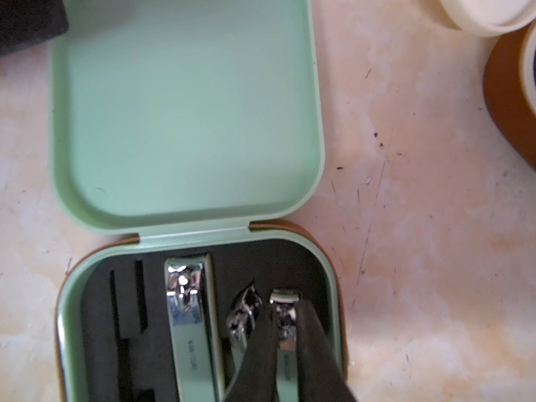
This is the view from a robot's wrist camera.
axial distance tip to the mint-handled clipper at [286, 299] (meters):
0.012
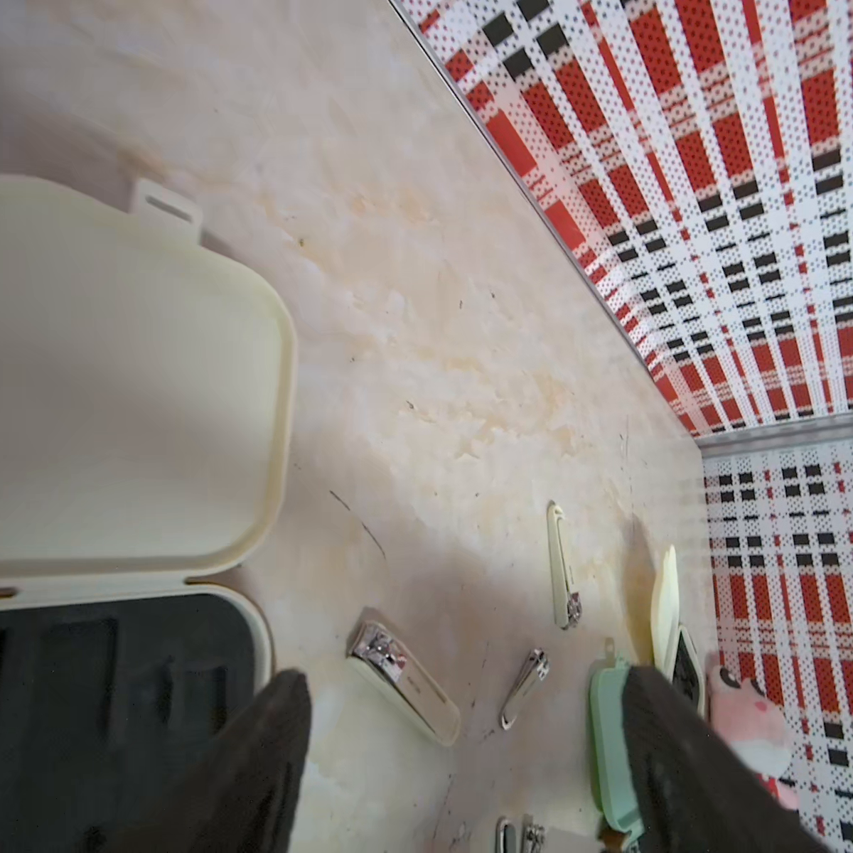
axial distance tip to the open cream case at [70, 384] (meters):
0.066
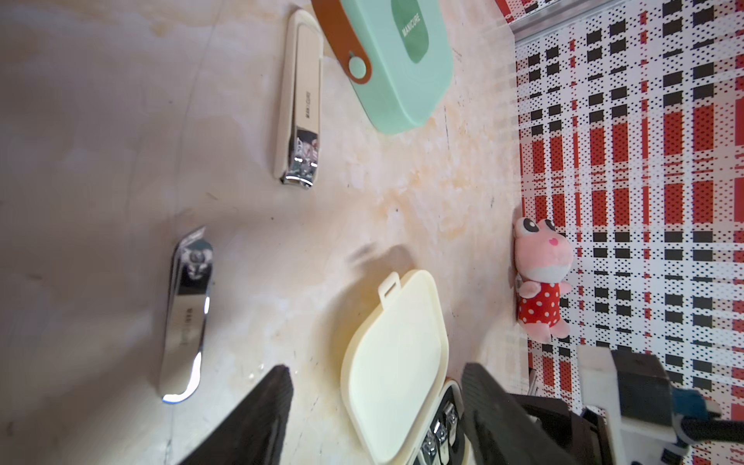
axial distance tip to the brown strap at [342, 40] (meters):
0.117
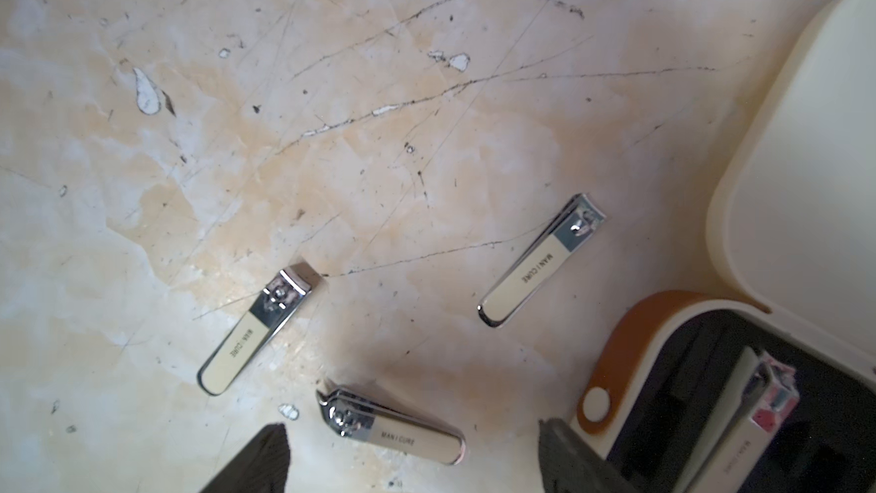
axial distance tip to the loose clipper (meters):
0.028
